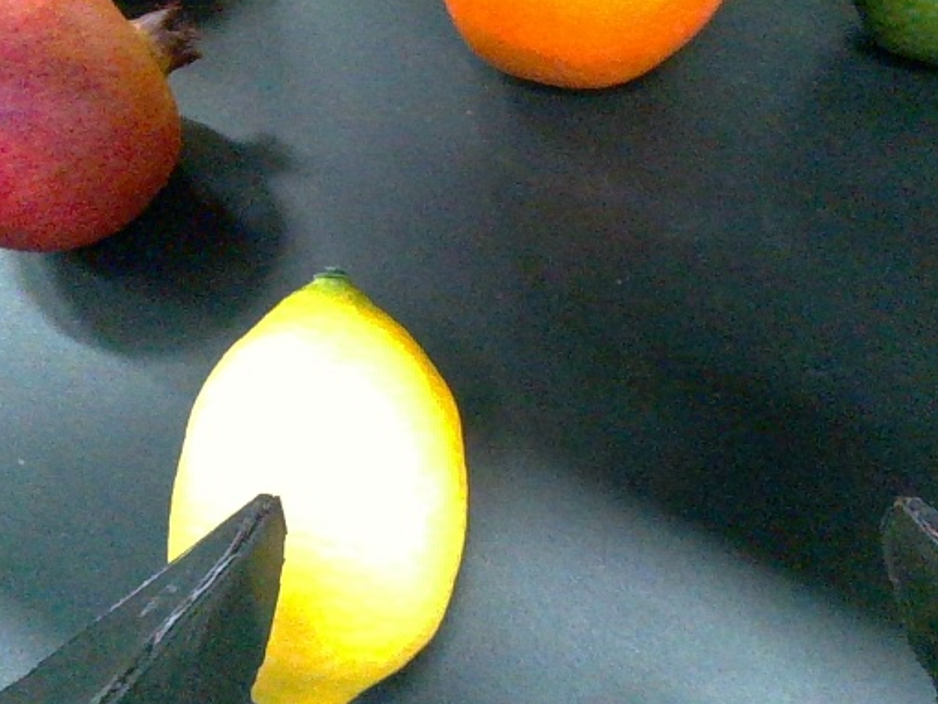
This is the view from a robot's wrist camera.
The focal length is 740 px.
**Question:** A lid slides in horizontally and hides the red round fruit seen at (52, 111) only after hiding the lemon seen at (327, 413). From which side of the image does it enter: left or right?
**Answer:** Right

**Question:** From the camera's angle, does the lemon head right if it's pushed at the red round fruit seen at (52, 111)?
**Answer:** No

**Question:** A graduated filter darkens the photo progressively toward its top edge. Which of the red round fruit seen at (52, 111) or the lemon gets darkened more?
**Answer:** The red round fruit

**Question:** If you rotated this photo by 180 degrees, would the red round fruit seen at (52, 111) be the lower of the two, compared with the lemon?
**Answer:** Yes

